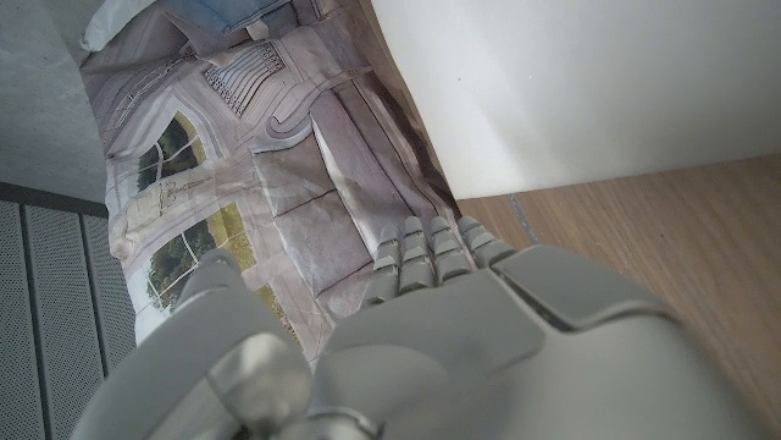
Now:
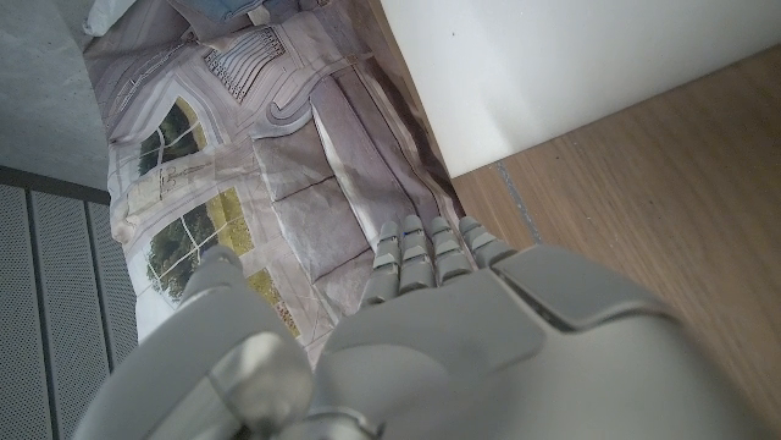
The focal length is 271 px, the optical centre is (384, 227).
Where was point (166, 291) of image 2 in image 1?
[167, 308]
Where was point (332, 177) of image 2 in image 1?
[333, 191]
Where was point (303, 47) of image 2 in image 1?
[302, 61]
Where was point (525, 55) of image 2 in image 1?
[533, 88]
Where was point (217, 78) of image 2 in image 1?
[217, 93]
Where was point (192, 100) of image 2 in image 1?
[191, 115]
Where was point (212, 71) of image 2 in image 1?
[212, 86]
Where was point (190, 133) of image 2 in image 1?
[189, 148]
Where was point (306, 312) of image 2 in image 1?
[310, 327]
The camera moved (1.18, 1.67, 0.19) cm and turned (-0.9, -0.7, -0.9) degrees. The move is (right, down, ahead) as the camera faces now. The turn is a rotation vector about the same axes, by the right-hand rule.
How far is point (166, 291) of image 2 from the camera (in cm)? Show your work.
Match in image 1: (167, 308)
Lens distortion: small
Without the rotation = (167, 308) rotated by (0.9, 0.7, 0.9) degrees = (172, 299)
Parallax in y = 299 - 291 = 8 px, too small to triangulate
Depth by eye ≈ 60.8 cm
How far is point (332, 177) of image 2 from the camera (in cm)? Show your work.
Match in image 1: (333, 191)
Lens distortion: small
Without the rotation = (333, 191) rotated by (0.9, 0.7, 0.9) degrees = (337, 186)
Parallax in y = 186 - 177 = 9 px, too small to triangulate
Depth by eye ≈ 62.1 cm
